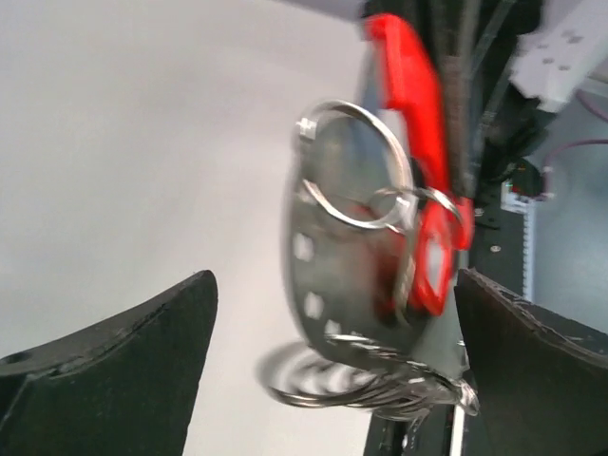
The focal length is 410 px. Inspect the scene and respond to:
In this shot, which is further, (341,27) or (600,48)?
(341,27)

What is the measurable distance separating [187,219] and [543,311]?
44.9cm

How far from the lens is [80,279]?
17.96 inches

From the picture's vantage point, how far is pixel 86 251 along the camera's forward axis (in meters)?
0.47

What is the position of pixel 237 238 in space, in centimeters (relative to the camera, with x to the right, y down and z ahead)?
(-7.8, 1.3, 49.2)

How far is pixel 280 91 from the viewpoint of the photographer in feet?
2.02

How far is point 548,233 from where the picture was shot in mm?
522

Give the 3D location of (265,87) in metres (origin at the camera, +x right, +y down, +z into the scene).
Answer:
(-0.056, -0.210, 0.619)

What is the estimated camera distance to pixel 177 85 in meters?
0.61

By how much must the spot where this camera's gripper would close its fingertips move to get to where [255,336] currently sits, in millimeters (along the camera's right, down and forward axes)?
(-63, 97, 289)

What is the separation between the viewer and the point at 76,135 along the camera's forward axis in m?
0.55

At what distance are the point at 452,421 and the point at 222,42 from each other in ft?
2.05

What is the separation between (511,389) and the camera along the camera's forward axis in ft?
0.32

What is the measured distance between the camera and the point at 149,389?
0.10 metres

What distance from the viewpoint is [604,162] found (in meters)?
0.59

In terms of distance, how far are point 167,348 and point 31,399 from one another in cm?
4.6

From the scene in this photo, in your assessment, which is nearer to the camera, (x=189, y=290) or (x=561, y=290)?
(x=189, y=290)

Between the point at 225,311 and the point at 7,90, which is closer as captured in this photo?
the point at 225,311

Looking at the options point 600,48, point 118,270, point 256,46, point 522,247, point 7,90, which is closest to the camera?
point 600,48

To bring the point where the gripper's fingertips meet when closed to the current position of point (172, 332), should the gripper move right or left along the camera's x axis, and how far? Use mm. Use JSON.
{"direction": "left", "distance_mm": 47}

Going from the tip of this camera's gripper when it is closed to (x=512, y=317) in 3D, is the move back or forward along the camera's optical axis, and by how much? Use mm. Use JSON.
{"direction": "back", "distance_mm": 52}

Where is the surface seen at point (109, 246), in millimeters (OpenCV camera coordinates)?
(-217, 21, 478)

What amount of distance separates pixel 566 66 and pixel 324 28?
0.42 meters

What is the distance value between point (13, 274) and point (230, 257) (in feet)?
0.73

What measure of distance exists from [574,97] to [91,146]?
75.8 cm

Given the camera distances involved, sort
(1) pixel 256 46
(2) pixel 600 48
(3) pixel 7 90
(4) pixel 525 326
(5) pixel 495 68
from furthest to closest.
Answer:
(1) pixel 256 46
(3) pixel 7 90
(2) pixel 600 48
(5) pixel 495 68
(4) pixel 525 326

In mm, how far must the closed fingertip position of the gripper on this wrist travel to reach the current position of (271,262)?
336
